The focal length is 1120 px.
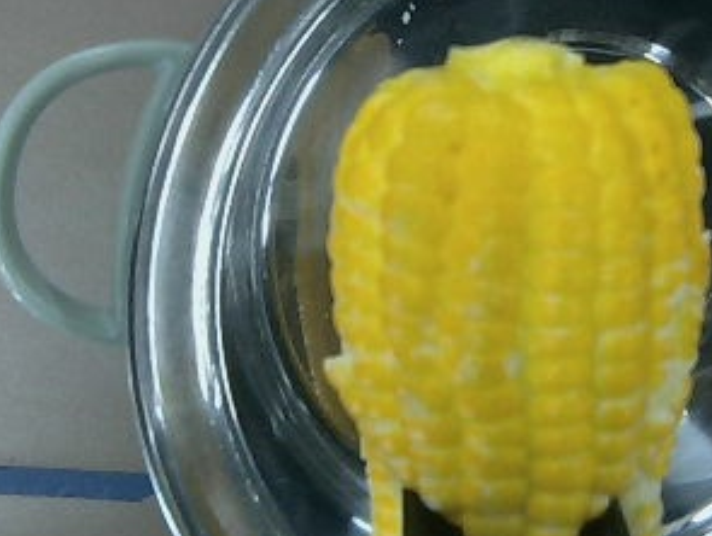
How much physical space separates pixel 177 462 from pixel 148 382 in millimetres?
19

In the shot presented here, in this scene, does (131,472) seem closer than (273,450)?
No

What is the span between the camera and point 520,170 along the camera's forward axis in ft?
0.463

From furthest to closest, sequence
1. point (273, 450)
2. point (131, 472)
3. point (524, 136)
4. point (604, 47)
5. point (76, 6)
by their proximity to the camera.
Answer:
point (131, 472) → point (76, 6) → point (604, 47) → point (273, 450) → point (524, 136)

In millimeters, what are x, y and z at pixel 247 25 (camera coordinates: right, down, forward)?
(-24, -53, 243)

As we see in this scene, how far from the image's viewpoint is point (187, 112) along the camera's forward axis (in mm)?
247

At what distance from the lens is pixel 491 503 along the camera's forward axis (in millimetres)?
148

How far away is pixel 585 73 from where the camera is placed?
15.0 cm

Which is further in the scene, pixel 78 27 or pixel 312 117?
pixel 78 27

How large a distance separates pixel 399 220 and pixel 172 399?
0.423ft

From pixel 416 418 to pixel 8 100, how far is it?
0.270 meters

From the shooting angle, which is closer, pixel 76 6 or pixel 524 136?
pixel 524 136

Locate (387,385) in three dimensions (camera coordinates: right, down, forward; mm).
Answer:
(4, 15, 151)

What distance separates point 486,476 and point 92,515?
281mm

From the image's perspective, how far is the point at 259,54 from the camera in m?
0.248

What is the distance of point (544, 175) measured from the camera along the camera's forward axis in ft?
0.462

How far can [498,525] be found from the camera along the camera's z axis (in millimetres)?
148

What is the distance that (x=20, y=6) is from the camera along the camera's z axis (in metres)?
0.371

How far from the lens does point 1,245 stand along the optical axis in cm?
26.1

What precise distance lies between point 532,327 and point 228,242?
0.441 ft

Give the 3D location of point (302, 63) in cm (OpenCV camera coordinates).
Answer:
(-1.3, -4.9, 26.5)

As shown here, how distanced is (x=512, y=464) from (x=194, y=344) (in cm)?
12.9

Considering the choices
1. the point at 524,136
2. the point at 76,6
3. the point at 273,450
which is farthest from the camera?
the point at 76,6
